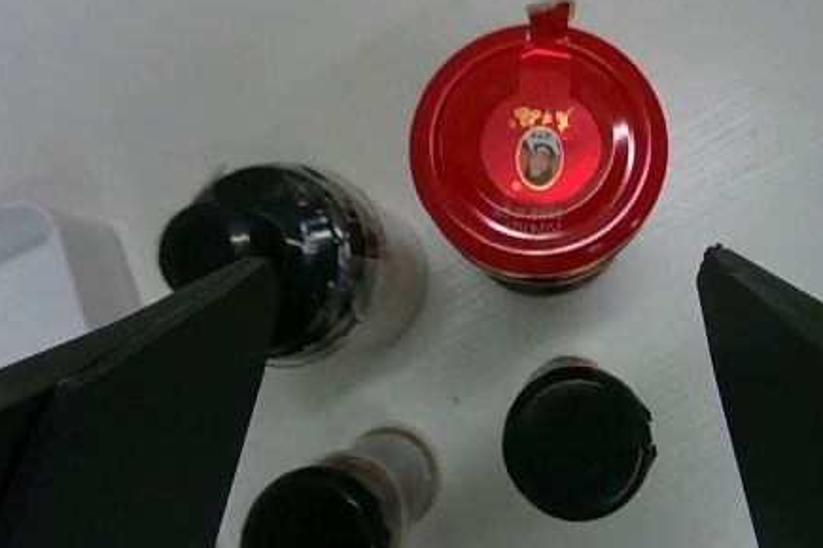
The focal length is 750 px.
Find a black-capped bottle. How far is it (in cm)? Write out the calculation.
Pixel: (579, 452)
Edges: (535, 506), (619, 381)
Apparent size = √((619 − 535)² + (506 − 381)²) = 151 px
True size ≈ 4.1 cm
Distance = focal length × true size ÷ apparent size = 750 × 4.1 ÷ 151 = 20.4 cm
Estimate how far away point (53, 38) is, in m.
0.35
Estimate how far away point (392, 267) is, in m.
0.25
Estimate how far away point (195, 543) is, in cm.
11.2
